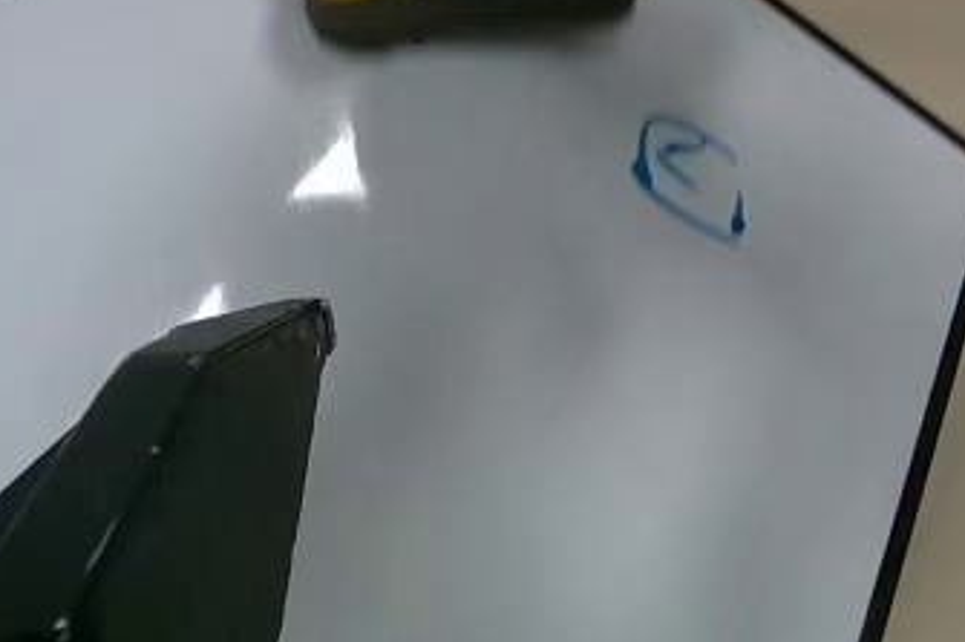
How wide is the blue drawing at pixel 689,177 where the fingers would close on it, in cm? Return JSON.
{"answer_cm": 2.8}

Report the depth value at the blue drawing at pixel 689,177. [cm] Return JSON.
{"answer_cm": 24.5}

